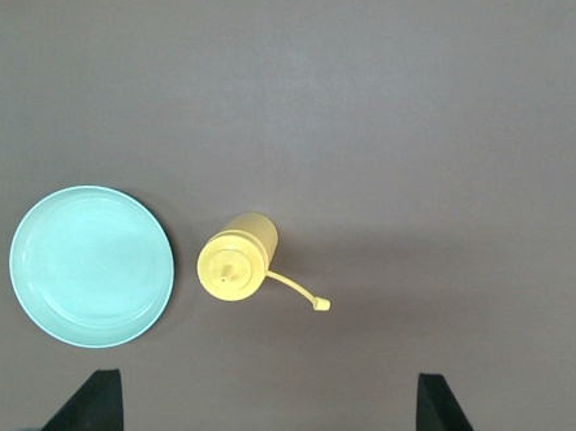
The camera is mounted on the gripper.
<question>My fingers vs the yellow squeeze bottle: how far apart, left to right?</question>
<answer>5.2 centimetres left</answer>
<question>By how much should the gripper move forward to bring its tips level with the yellow squeeze bottle?</question>
<answer>28.3 centimetres</answer>
